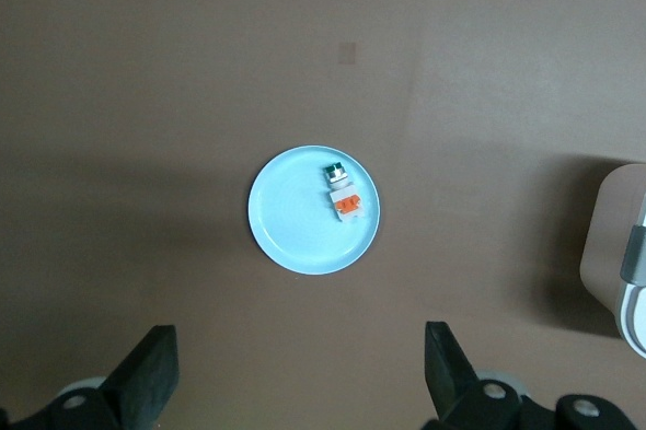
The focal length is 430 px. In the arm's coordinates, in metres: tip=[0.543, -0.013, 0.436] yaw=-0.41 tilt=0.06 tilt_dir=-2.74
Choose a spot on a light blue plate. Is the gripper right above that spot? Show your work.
Light blue plate: pixel (299, 230)
Spot straight below the gripper: (337, 177)
Offset right in the image ~ -0.057 m
Offset up in the image ~ -0.078 m
Image right, in the arm's axes = (cos(yaw), sin(yaw)) = (cos(-0.41), sin(-0.41)) = (0.917, -0.399)
Image up, in the arm's axes = (-sin(yaw), cos(yaw)) = (0.399, 0.917)
Move = offset right * image right + offset up * image up = -0.057 * (0.917, -0.399) + (-0.078) * (0.399, 0.917) = (-0.083, -0.049) m
Goal = tip + move = (0.543, -0.013) + (-0.083, -0.049) = (0.460, -0.062) m
Distance to move = sqrt((-0.083)**2 + (-0.049)**2) = 0.096 m
Lined up (within 0.02 m)? 0.096 >= 0.02, so no
